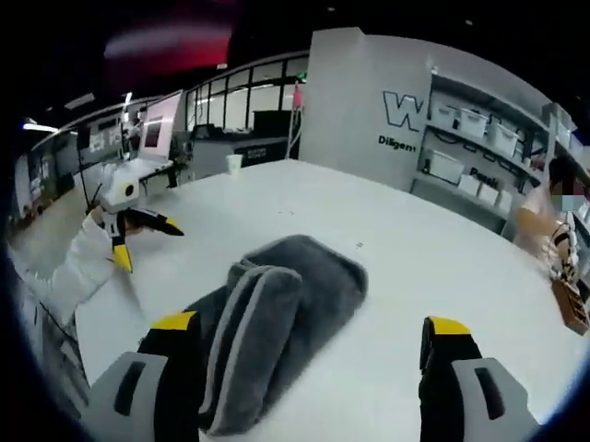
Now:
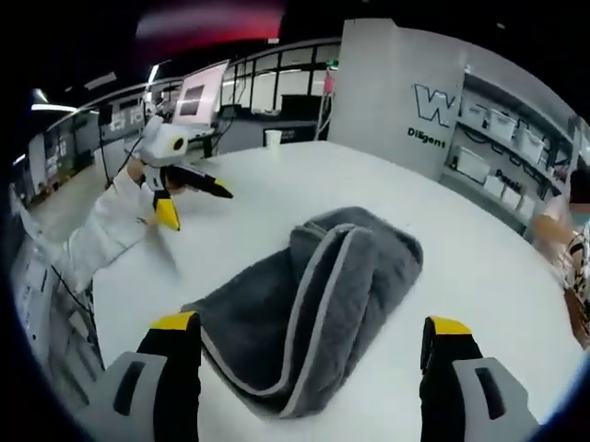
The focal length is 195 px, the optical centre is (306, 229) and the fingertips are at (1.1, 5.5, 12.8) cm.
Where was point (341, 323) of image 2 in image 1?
[254, 359]
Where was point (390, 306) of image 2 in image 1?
[318, 341]
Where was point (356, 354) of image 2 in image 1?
[279, 385]
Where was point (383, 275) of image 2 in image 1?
[312, 309]
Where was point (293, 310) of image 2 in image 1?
[214, 346]
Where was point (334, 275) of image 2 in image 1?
[246, 317]
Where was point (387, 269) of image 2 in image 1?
[318, 302]
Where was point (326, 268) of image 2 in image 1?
[241, 310]
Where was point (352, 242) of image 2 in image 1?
[266, 284]
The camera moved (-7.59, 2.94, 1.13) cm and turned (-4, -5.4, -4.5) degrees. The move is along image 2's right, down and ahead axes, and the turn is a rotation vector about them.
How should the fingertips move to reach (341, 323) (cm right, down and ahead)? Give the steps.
Match in image 1: (254, 359)
Lens distortion: too large to triangulate
Estimated depth ≈ 15.7 cm
Right of the camera ≈ 3.1 cm
Down from the camera ≈ 8.4 cm
From the fingertips = (right, down, depth) - fingertips = (3.1, 8.4, 15.7) - (1.1, 5.5, 12.8) = (2.0, 2.9, 2.9) cm
Between the fingers? no
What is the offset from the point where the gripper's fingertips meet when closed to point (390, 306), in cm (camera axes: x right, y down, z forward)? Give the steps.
Match in image 1: (318, 341)
Lens distortion: too large to triangulate
Estimated depth ≈ 20.5 cm
Right of the camera ≈ 10.1 cm
Down from the camera ≈ 9.2 cm
From the fingertips = (right, down, depth) - fingertips = (10.1, 9.2, 20.5) - (1.1, 5.5, 12.8) = (9.0, 3.7, 7.7) cm
Between the fingers? no
